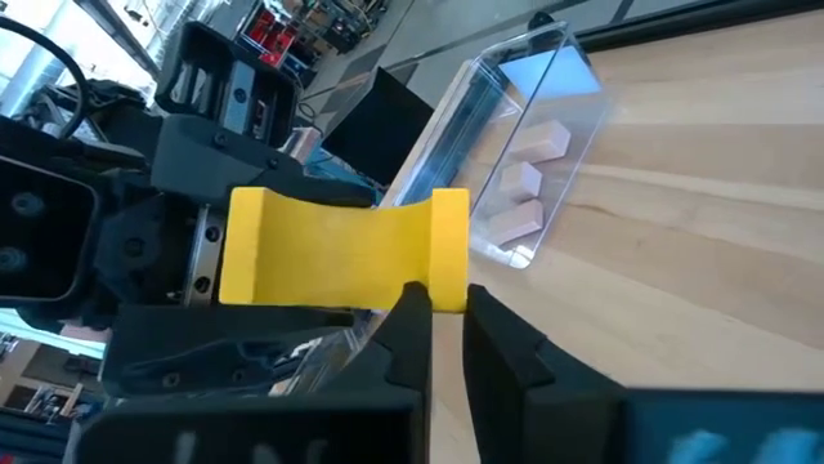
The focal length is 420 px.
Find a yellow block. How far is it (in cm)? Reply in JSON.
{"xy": [313, 255], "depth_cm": 11.9}
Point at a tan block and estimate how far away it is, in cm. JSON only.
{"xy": [519, 221], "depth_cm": 43.1}
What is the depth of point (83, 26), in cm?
386.5
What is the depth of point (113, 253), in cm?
14.5
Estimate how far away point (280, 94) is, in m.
0.212
